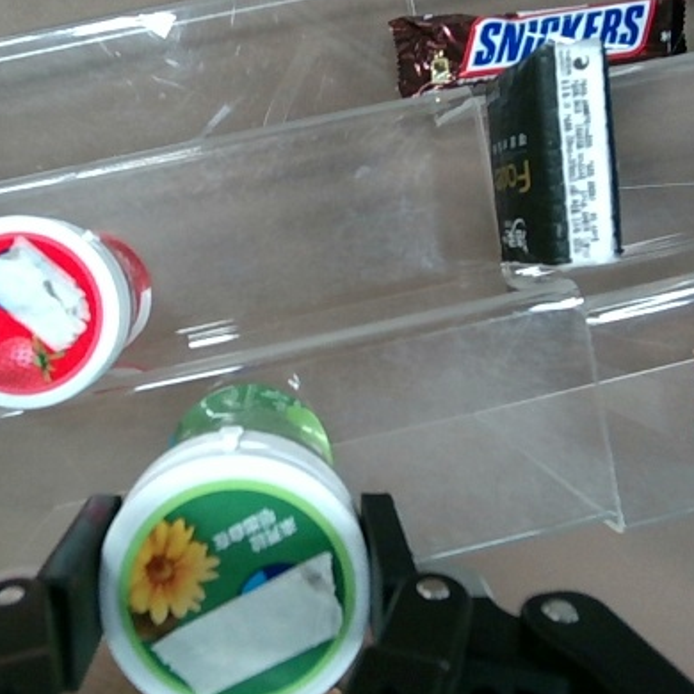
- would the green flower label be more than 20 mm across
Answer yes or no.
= yes
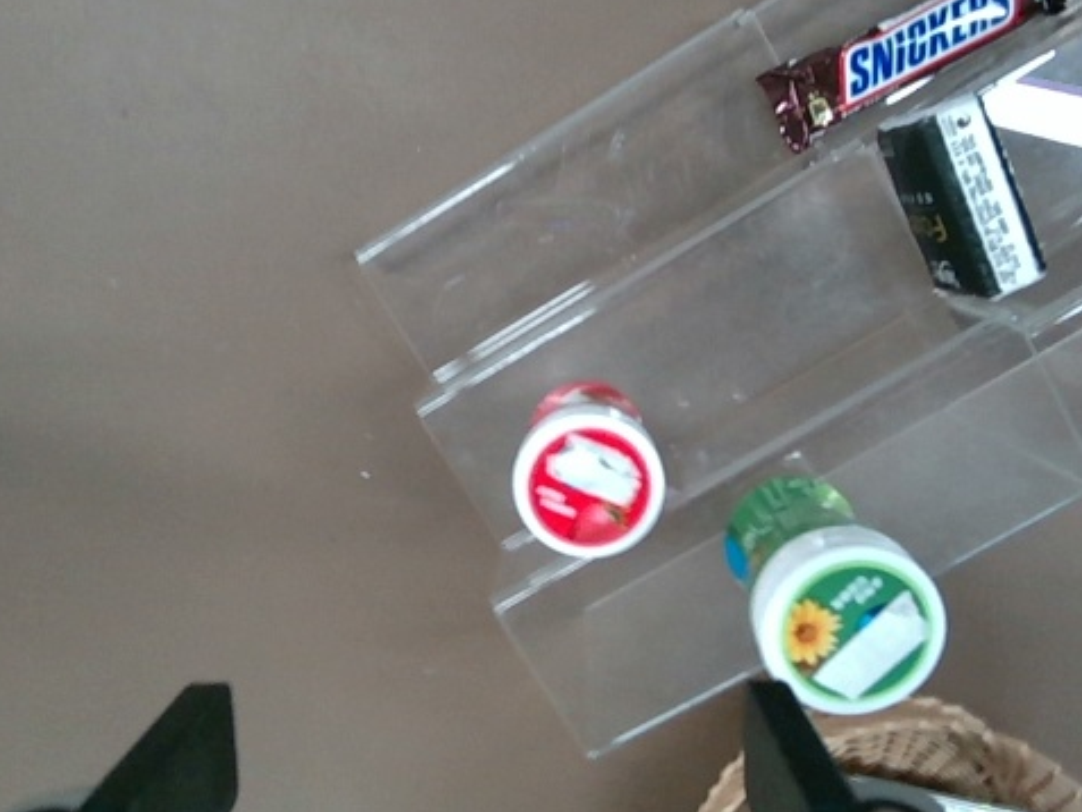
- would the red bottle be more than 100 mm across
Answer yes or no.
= no
